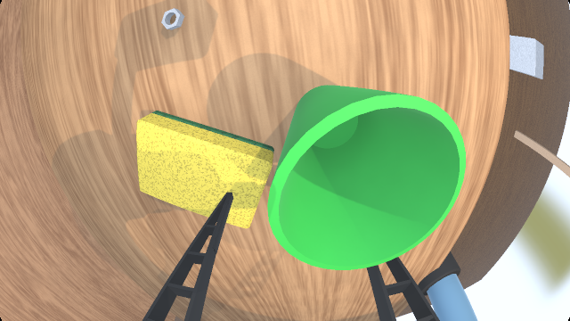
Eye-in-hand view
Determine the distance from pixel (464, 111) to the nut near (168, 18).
about 24.0 cm

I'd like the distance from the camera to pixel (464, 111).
about 12.3 cm

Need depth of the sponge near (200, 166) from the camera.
about 12.1 cm

